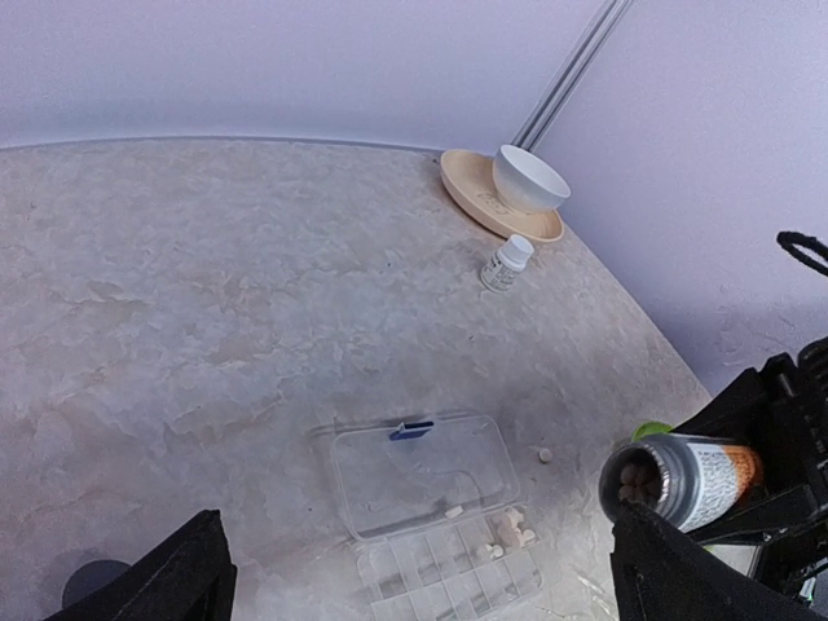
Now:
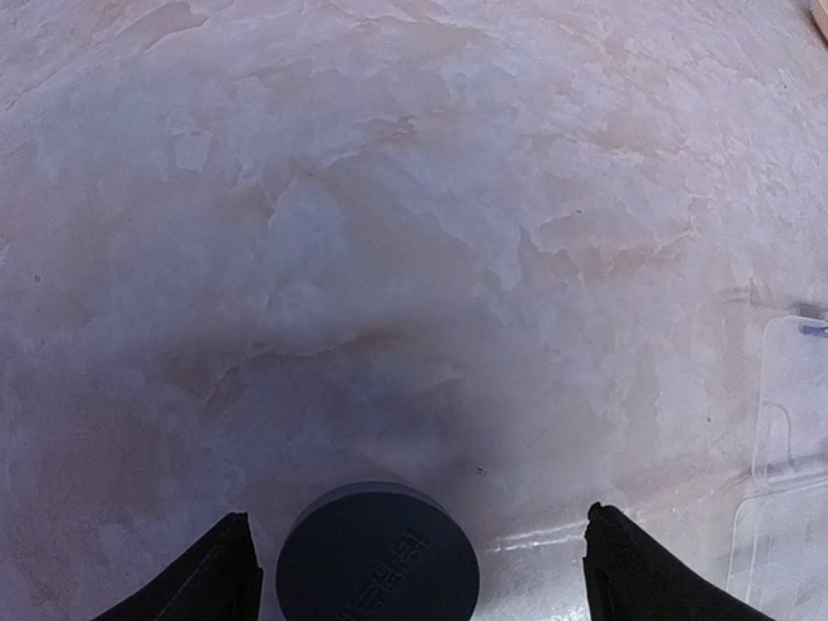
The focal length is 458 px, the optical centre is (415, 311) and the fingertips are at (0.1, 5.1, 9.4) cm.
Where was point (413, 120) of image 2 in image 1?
[103, 370]
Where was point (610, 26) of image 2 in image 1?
[230, 272]
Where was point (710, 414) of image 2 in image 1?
[311, 506]
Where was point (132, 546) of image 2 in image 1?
out of view
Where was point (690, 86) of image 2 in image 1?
[289, 299]
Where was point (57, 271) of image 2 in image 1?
out of view
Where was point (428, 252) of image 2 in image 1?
[116, 444]
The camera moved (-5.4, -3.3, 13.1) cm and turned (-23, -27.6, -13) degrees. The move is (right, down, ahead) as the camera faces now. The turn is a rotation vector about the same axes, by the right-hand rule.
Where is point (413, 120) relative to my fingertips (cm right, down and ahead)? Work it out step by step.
In image 1: (103, 370)
Lens distortion: too large to triangulate
Depth by eye: about 15.2 cm
Right of the camera: about -0.1 cm
Down from the camera: about -6.7 cm
From the fingertips = (right, down, depth) - fingertips = (-0.1, -6.7, 15.2) - (0.1, 5.1, 9.4) = (-0.2, -11.8, 5.8) cm
Between the fingers? no
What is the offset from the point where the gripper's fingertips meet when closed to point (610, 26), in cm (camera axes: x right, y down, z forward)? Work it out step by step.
In image 1: (230, 272)
Lens distortion: too large to triangulate
Depth by eye: about 18.6 cm
Right of the camera: about 9.8 cm
Down from the camera: about -14.4 cm
From the fingertips = (right, down, depth) - fingertips = (9.8, -14.4, 18.6) - (0.1, 5.1, 9.4) = (9.7, -19.5, 9.2) cm
Between the fingers? no
